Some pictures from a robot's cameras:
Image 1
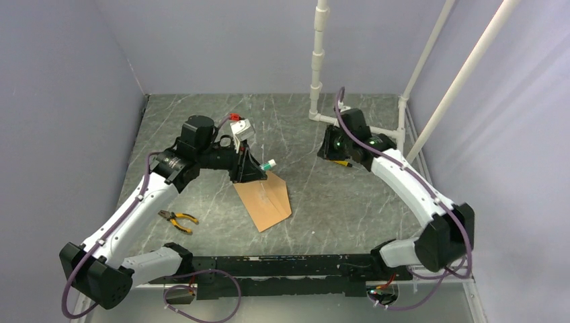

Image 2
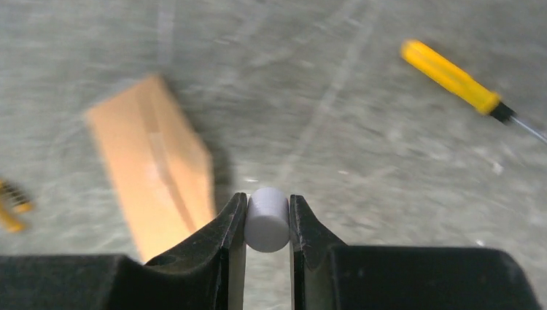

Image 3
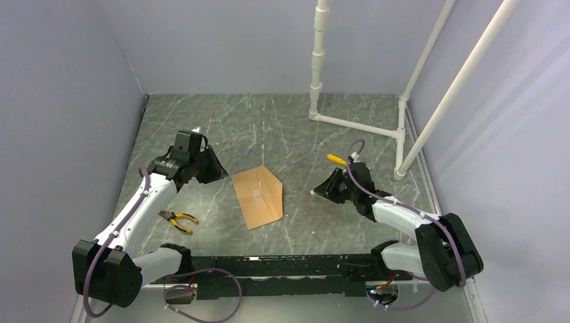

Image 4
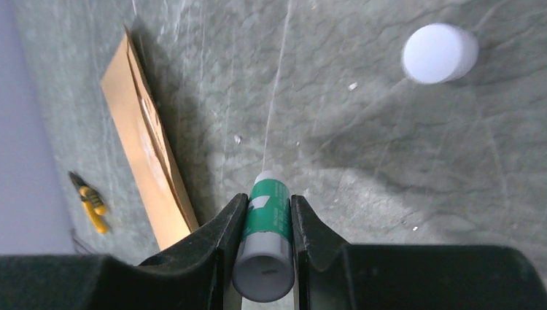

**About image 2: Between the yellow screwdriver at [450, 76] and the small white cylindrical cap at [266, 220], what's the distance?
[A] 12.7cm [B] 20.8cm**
B

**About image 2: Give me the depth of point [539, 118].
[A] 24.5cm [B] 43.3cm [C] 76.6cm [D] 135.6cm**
A

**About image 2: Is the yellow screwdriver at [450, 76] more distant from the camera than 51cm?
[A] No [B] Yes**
A

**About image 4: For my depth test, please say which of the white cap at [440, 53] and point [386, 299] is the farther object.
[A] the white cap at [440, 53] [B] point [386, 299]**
A

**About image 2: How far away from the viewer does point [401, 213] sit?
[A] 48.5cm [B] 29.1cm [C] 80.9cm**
B

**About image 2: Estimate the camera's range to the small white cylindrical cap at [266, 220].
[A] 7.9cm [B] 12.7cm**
B

